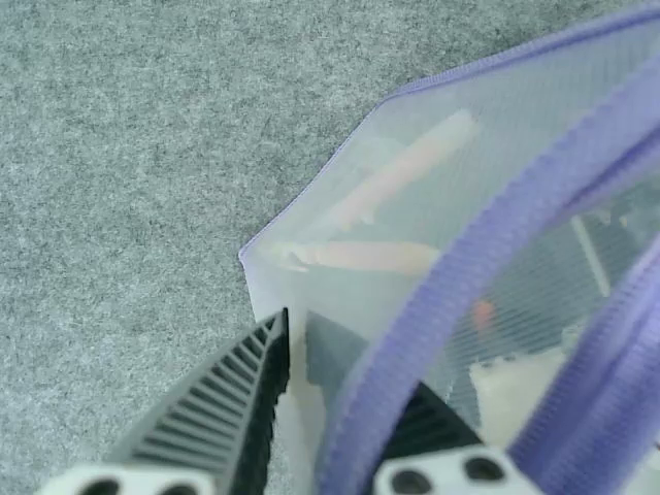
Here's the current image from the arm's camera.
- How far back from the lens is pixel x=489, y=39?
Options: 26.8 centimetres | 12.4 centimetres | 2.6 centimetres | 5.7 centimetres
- 26.8 centimetres
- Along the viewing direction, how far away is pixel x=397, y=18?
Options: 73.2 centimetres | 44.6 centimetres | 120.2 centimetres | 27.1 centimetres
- 27.1 centimetres
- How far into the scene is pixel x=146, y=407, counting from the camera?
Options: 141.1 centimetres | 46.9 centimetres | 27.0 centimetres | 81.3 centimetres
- 27.0 centimetres
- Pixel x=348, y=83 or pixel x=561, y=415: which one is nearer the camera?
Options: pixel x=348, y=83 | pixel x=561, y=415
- pixel x=561, y=415
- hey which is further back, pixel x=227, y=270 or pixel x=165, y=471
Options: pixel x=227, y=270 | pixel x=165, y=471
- pixel x=227, y=270
